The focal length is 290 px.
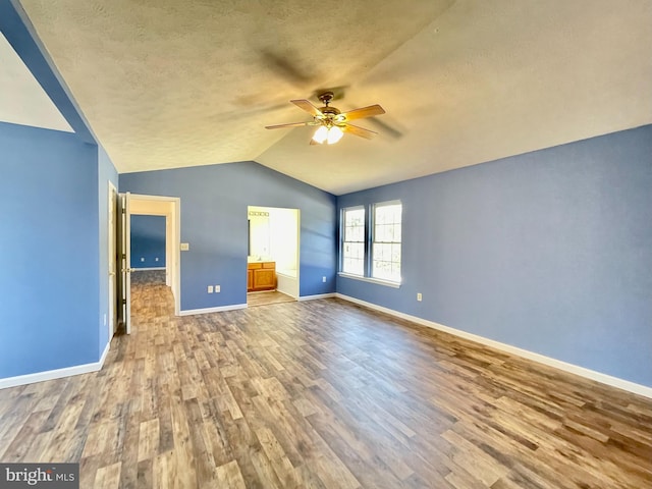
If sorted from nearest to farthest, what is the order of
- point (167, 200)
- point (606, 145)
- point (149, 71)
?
point (149, 71), point (606, 145), point (167, 200)

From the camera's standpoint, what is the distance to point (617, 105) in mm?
2414

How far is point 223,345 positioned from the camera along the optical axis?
3674 mm

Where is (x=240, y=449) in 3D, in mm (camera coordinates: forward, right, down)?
(1890, -563, 1358)

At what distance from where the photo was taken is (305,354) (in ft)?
11.3

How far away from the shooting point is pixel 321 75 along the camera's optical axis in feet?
7.75

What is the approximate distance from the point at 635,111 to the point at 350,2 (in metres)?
2.68

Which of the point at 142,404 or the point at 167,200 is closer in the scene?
the point at 142,404

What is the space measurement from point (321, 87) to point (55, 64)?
182 cm

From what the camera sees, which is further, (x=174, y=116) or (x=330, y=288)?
(x=330, y=288)

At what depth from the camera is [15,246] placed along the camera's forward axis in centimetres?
261

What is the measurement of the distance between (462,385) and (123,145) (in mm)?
4380

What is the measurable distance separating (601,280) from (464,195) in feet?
5.88

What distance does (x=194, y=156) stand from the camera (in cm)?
432

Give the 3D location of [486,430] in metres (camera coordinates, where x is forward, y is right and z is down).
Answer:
(2.09, 1.17, 1.36)

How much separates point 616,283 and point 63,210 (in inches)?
213

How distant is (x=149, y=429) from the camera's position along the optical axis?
2.07m

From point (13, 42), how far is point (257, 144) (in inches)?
120

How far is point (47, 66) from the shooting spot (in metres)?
1.54

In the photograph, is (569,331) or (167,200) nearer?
(569,331)

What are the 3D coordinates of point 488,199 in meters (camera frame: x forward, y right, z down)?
(3.77, 2.15, -0.60)

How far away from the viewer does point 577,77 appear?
7.15ft

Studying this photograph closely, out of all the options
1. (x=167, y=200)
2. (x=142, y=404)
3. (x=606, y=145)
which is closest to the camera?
(x=142, y=404)
